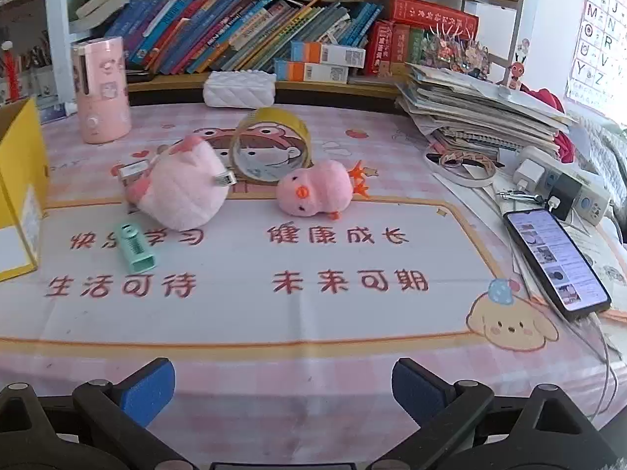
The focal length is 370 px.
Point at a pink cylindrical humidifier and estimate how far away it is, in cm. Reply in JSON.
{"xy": [98, 61], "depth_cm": 41.4}
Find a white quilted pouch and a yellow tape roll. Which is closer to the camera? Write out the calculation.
White quilted pouch: pixel (252, 90), depth ≈ 57.5 cm
Yellow tape roll: pixel (271, 141), depth ≈ 51.3 cm
Comparison: 51.3 < 57.5
Closer: yellow tape roll
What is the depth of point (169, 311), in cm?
26.9
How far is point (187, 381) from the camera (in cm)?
22.8
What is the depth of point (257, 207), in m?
0.378
